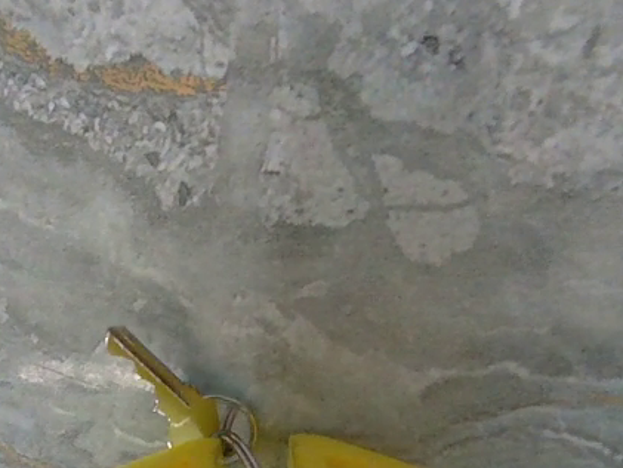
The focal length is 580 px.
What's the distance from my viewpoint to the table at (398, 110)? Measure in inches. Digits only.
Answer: 3.0
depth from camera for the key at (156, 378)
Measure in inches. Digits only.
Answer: 3.5
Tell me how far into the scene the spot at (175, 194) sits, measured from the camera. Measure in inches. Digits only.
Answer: 3.3
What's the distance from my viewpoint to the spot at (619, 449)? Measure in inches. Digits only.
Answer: 3.4
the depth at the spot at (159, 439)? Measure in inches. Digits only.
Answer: 3.7
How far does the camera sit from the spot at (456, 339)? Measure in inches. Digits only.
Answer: 3.3
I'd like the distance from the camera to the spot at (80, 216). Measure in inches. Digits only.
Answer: 3.4
